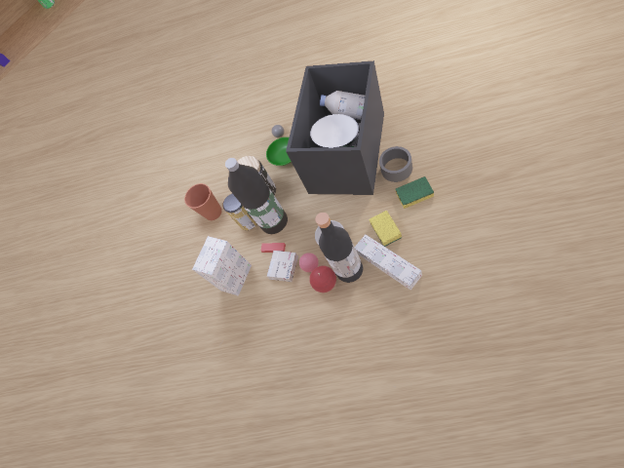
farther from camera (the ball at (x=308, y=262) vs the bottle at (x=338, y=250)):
ball
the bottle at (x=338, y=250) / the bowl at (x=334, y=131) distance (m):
0.41
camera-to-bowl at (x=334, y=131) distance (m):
1.28
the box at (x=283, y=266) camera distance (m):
1.26
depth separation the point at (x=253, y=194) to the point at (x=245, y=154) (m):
0.36
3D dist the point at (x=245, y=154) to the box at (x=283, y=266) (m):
0.46
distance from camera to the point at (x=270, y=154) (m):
1.46
